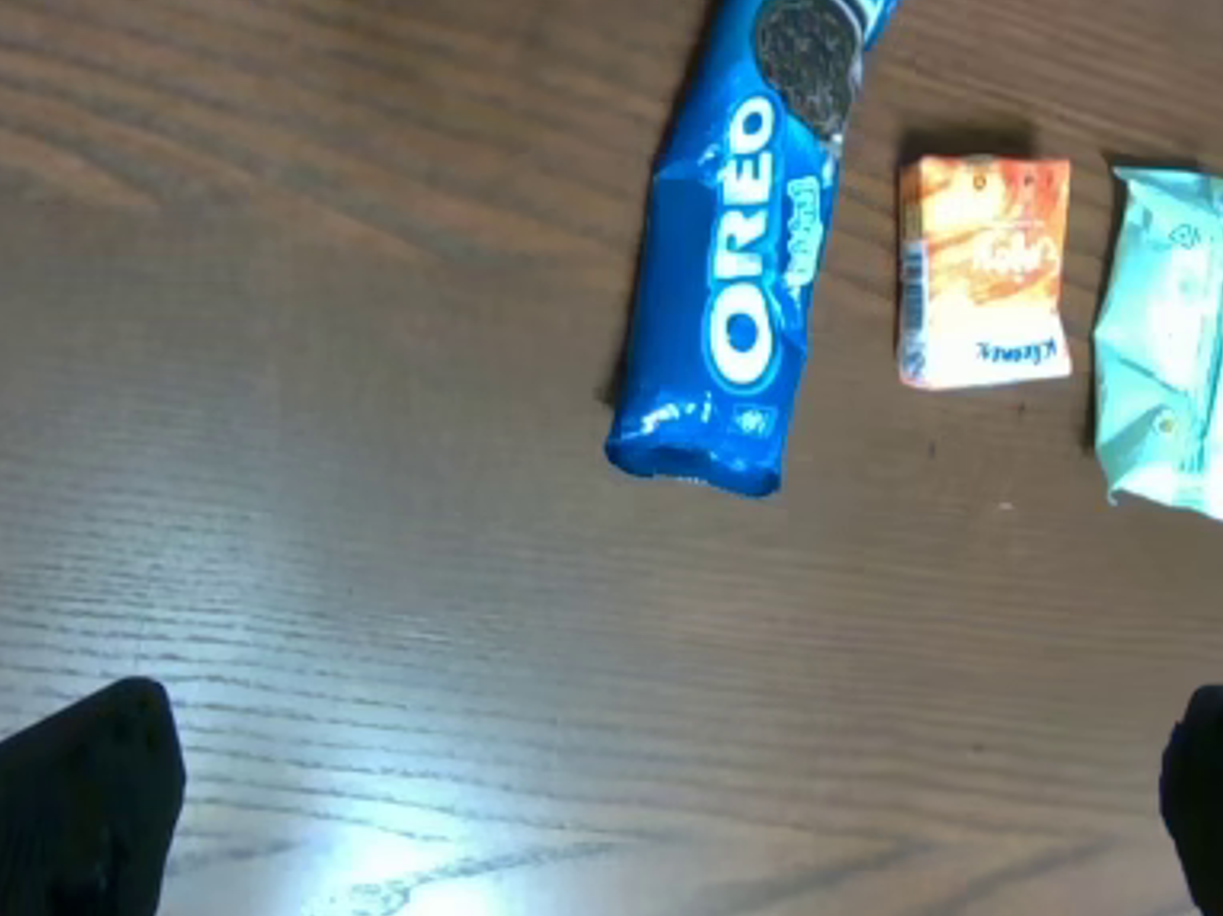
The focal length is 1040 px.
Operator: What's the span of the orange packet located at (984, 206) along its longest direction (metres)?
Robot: About 0.072 m.
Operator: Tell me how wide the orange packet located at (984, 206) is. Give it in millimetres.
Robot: 51 mm
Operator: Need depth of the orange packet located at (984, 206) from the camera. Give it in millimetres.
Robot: Around 330 mm.
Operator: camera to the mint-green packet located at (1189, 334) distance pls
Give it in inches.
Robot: About 14.2 in.
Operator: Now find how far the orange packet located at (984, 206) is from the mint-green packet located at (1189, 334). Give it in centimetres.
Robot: Around 9.5 cm.
